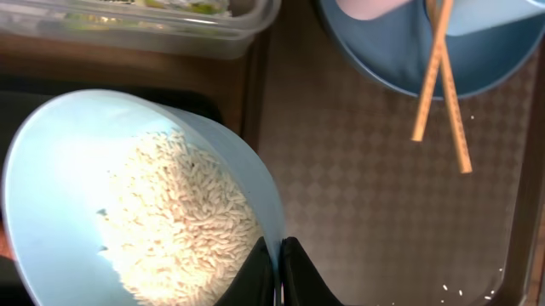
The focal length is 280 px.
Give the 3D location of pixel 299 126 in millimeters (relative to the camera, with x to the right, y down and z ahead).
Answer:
(22, -25, 248)

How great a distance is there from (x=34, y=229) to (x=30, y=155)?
31mm

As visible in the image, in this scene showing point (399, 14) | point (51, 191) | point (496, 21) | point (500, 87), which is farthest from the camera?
point (500, 87)

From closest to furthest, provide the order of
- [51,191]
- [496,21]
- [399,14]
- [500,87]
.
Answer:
[51,191], [496,21], [399,14], [500,87]

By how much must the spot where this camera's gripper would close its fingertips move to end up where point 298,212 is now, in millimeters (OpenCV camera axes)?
(23, 21, 158)

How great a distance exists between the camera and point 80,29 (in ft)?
0.719

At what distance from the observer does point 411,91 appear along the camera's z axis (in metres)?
0.210

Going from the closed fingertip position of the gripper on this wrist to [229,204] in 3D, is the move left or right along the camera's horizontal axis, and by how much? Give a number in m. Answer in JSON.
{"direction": "left", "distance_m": 0.019}

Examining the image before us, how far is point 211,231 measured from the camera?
123 millimetres

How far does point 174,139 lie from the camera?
0.404 feet

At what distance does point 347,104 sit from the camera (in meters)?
0.253

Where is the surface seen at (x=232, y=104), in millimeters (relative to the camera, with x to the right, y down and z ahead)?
(-37, -43, 239)

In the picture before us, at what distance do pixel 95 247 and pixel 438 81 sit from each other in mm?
248

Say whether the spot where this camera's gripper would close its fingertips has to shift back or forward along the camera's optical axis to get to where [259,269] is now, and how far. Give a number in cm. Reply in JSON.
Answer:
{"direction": "back", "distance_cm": 2.6}

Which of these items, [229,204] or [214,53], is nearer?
[229,204]

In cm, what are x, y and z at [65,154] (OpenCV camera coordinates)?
(-8.9, 0.0, 11.6)

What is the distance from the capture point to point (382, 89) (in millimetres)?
256

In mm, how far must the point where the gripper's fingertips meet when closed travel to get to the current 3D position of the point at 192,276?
53

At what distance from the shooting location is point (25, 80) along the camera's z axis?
0.711 ft

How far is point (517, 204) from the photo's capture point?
0.925 feet

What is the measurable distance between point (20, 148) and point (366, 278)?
27.6 centimetres

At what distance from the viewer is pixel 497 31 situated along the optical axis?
237 millimetres

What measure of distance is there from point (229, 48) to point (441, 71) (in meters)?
0.167

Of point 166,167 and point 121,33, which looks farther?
point 121,33

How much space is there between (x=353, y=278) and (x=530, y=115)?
0.800 feet

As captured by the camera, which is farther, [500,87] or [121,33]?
[500,87]

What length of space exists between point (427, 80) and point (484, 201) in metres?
0.164
